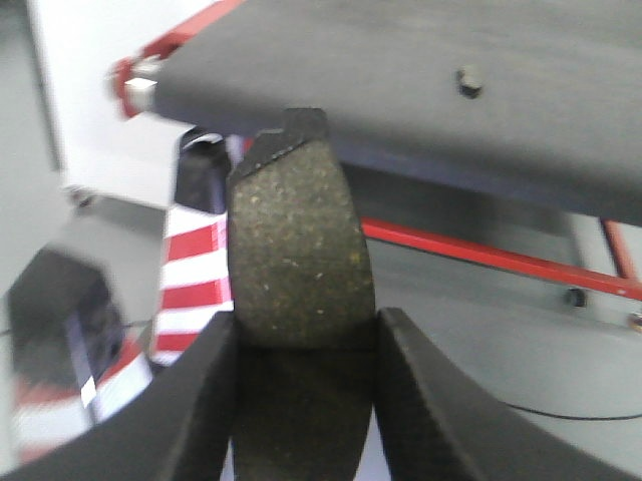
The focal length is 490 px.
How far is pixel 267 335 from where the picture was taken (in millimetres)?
113

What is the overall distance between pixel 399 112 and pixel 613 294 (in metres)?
1.145

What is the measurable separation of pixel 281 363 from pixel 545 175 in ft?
2.148

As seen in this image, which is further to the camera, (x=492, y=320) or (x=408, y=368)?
(x=492, y=320)

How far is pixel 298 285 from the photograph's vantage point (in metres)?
0.114

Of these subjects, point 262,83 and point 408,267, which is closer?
point 262,83

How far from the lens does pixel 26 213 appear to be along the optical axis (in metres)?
1.619

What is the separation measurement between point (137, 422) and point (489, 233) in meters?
1.871

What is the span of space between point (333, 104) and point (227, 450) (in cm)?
65.0

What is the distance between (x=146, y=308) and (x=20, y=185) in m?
0.748

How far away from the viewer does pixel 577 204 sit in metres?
0.681

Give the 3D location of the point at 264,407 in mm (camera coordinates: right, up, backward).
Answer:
(-10, -44, -116)

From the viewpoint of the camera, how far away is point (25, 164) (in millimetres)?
1829

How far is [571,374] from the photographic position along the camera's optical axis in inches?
53.63

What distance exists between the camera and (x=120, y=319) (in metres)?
0.653

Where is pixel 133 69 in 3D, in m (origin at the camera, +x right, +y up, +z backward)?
(-0.267, 0.228, -0.762)

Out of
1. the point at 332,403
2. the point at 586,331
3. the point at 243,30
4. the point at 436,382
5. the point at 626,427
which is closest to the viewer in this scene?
the point at 436,382

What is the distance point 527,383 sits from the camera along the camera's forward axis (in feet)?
4.354

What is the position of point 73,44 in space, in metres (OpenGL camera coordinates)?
(-0.609, 0.453, -1.295)

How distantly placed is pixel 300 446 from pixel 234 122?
66.9 centimetres

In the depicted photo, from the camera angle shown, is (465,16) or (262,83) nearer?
(262,83)

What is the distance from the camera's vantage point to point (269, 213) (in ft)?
0.383

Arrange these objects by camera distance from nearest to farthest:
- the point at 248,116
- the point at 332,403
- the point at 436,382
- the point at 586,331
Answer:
the point at 436,382 → the point at 332,403 → the point at 248,116 → the point at 586,331
